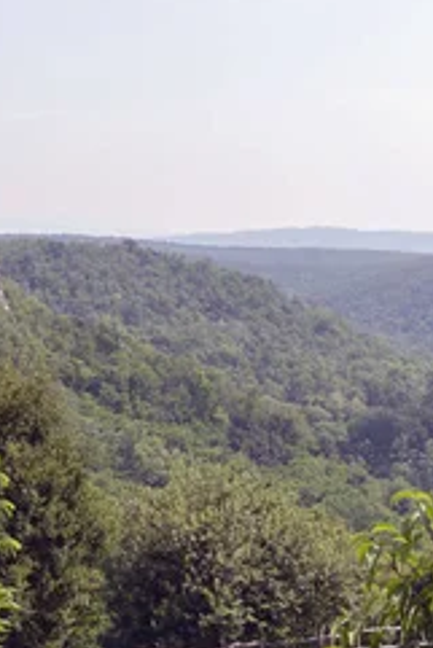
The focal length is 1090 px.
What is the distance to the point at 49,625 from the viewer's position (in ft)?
74.4

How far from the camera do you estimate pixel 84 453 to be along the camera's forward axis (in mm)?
24739

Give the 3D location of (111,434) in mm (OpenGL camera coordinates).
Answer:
(-7531, -7839, -78047)

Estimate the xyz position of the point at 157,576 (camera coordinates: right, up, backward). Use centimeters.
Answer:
(-137, -573, -2514)

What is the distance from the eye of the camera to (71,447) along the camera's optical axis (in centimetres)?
2297

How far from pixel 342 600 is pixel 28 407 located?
890 cm

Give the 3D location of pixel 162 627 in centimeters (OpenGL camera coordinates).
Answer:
(-124, -681, -2495)

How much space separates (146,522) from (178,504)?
2.84ft

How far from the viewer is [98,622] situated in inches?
949

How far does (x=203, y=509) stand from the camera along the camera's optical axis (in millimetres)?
25418

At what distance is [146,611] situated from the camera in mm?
25484

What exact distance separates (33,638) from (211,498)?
5.45 m

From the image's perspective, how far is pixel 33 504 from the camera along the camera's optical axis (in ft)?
71.6

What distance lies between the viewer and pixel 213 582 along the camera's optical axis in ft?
80.3

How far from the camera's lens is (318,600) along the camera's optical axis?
25.4m

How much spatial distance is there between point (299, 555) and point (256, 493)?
210 cm

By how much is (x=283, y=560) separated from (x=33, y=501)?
631cm

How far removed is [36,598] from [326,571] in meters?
6.87
